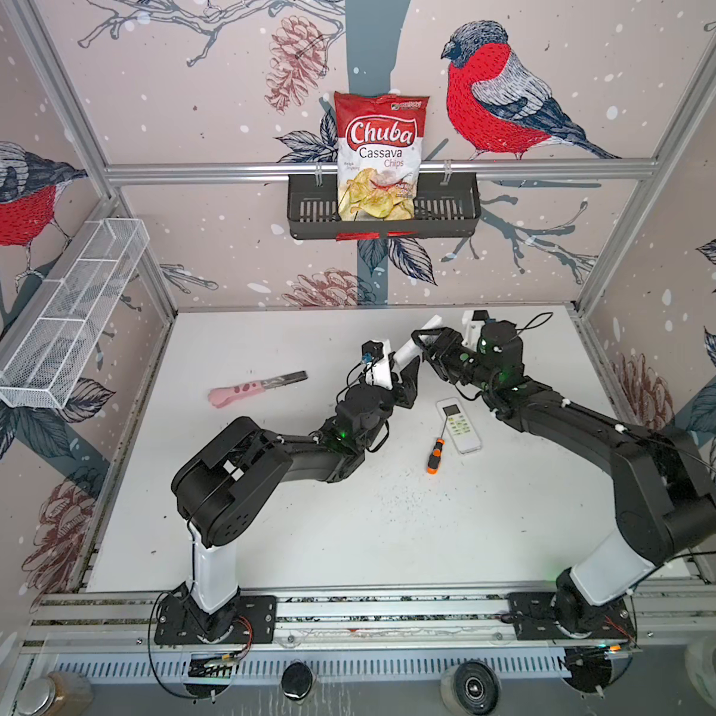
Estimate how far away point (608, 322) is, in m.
1.16
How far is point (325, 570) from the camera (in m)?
0.82
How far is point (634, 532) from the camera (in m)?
0.49
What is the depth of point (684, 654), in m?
0.72
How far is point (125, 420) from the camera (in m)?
1.06
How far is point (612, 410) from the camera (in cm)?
103.3
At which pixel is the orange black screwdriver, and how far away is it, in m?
(433, 463), 0.917 m
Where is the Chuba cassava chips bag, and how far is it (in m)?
(380, 137), 0.841 m
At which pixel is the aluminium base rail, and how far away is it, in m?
(456, 621), 0.757 m
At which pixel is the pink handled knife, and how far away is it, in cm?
(227, 394), 102.3 cm
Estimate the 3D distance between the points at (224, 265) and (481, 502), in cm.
86.8
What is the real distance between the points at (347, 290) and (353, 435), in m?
0.62
